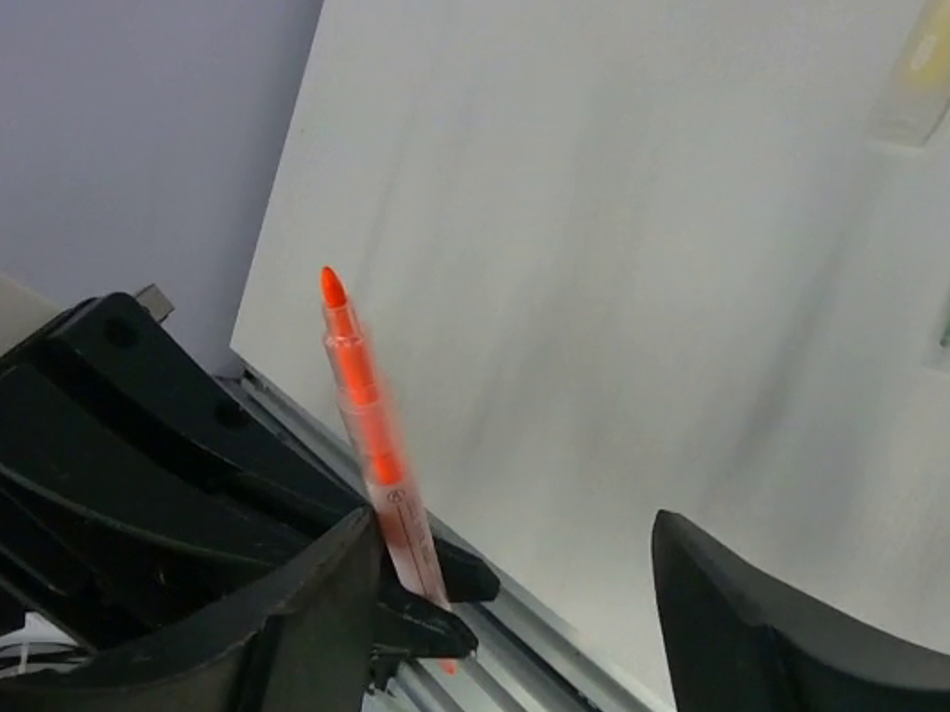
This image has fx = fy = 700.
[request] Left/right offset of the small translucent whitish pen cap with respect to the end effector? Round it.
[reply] Right: 15 cm.
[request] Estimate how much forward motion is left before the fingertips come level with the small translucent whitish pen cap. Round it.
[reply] ~18 cm.
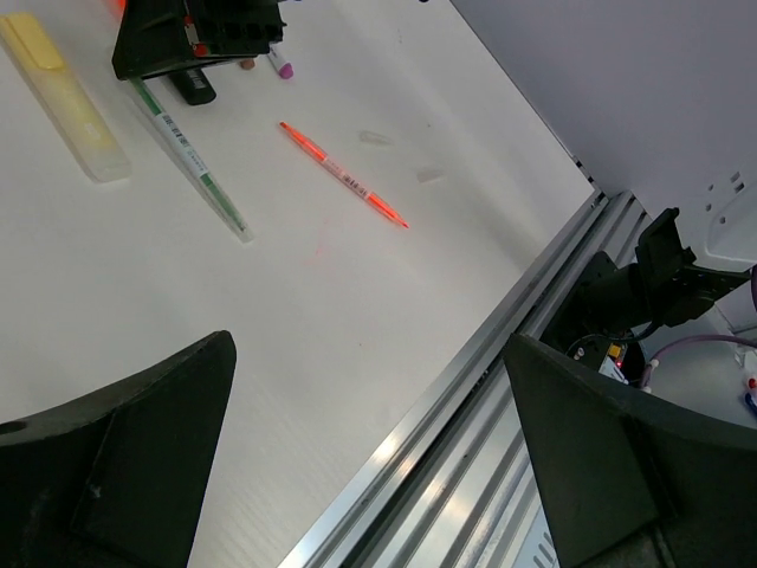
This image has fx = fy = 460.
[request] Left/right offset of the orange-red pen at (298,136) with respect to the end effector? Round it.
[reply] Left: 7 cm.
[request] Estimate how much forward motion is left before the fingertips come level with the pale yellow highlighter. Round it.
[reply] ~18 cm.
